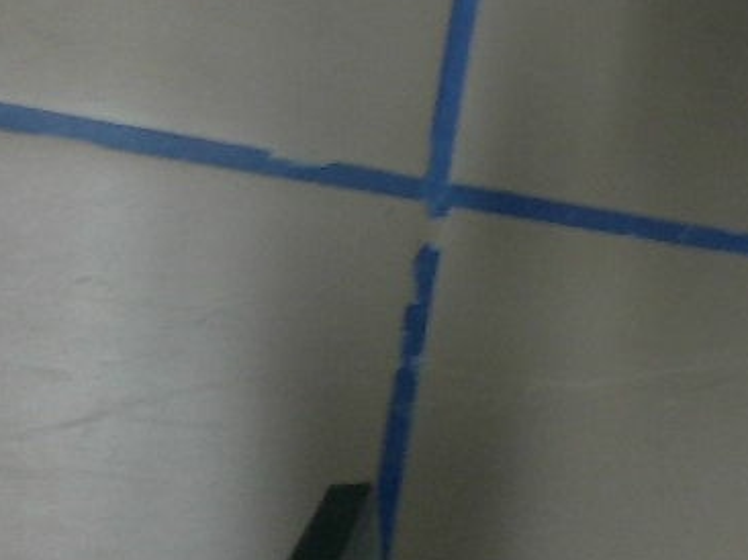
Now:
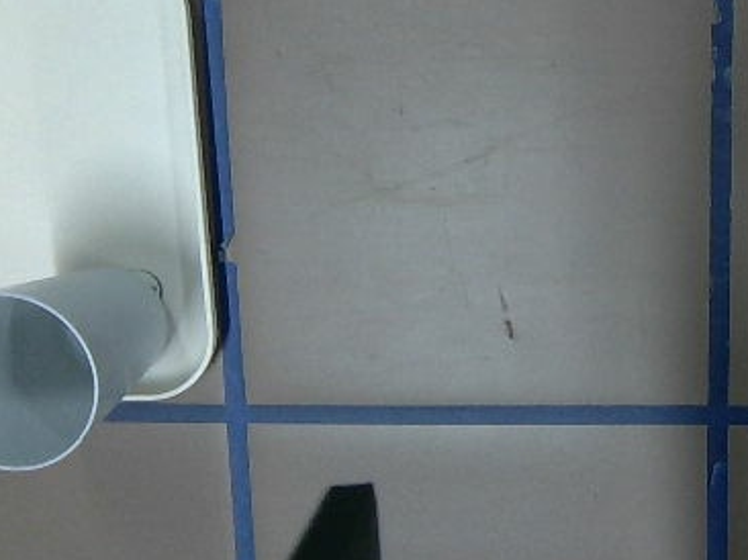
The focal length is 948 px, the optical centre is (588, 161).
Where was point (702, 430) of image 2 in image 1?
out of view
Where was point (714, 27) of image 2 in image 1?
[409, 309]
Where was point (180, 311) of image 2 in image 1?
out of view
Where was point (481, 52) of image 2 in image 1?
[110, 294]
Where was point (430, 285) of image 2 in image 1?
out of view
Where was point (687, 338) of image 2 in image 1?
out of view
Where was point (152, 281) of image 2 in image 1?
out of view
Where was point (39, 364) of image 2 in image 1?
out of view
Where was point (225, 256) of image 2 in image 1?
out of view
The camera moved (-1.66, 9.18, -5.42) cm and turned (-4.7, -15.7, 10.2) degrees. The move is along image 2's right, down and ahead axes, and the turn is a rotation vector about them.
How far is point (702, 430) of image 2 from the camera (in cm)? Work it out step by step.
Match in image 1: out of view, so can't triangulate
Depth: about 46.9 cm
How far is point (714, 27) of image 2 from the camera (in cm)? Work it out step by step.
Match in image 1: (409, 309)
Lens distortion: small
Corrected for the turn = (409, 309) rotated by (4.7, 15.7, -10.2) degrees = (692, 235)
Shift in y = 235 - 27 = 208 px
Pixels from centre = 235 - 161 = 74 px
Depth = (focal length * move down - pixels from centre * move ahead) / shift = (948 * 9.18 - 74 * (-5.42)) / 208 = (8702.64 - (-401.08)) / 208 = 9103.72 / 208 = 43.8 cm
